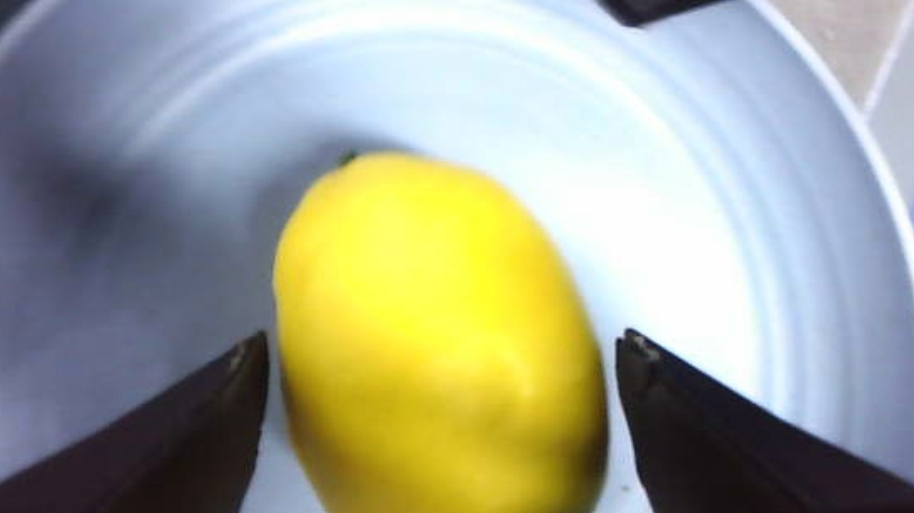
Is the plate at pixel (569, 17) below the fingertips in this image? No
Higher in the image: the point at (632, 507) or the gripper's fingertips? The gripper's fingertips
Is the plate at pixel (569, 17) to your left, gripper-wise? No
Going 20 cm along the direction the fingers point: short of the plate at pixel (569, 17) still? No
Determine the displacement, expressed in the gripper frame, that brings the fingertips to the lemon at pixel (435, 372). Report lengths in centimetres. Left: 0.2 cm, up: 0.8 cm, back: 0.9 cm
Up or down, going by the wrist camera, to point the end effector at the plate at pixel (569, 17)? Up
